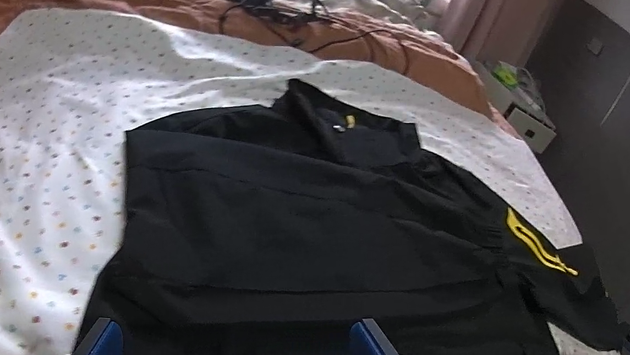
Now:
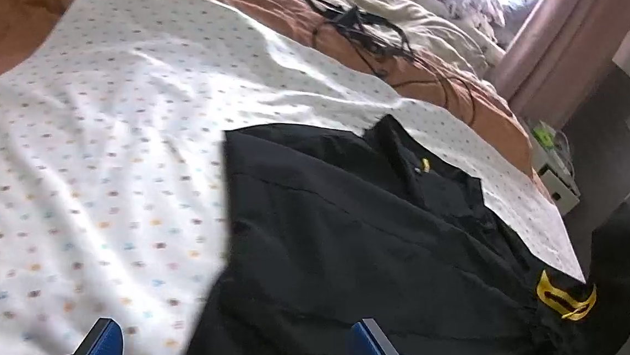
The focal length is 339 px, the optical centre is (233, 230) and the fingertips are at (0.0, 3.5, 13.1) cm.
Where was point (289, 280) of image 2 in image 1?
[178, 256]
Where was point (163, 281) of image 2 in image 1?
[66, 274]
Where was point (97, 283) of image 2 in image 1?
[12, 284]
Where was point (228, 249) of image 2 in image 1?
[122, 237]
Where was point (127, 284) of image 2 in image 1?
[35, 281]
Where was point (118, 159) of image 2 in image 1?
[31, 177]
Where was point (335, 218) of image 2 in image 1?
[229, 189]
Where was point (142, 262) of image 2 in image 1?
[48, 261]
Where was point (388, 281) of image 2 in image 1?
[298, 241]
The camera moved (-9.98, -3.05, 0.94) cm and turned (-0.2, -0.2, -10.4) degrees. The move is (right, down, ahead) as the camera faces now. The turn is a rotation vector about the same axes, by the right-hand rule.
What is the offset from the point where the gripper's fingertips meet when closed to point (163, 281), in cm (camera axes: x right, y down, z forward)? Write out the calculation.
In image 1: (66, 274)
Lens distortion: too large to triangulate
Depth by eye ≈ 27.5 cm
Right of the camera = (x - centre x) · depth / focal length = (163 - 233) · 27.5 / 339 = -5.7 cm
Down from the camera = (y - centre y) · depth / focal length = (281 - 230) · 27.5 / 339 = 4.1 cm
From the fingertips = (right, down, depth) - fingertips = (-5.7, 4.1, 27.5) - (0.0, 3.5, 13.1) = (-5.7, 0.6, 14.4) cm
Between the fingers? no
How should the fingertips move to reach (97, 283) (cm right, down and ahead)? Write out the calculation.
In image 1: (12, 284)
Lens distortion: too large to triangulate
Depth by eye ≈ 25.0 cm
Right of the camera ≈ -10.7 cm
Down from the camera ≈ 4.2 cm
From the fingertips = (right, down, depth) - fingertips = (-10.7, 4.2, 25.0) - (0.0, 3.5, 13.1) = (-10.7, 0.7, 11.9) cm
Between the fingers? no
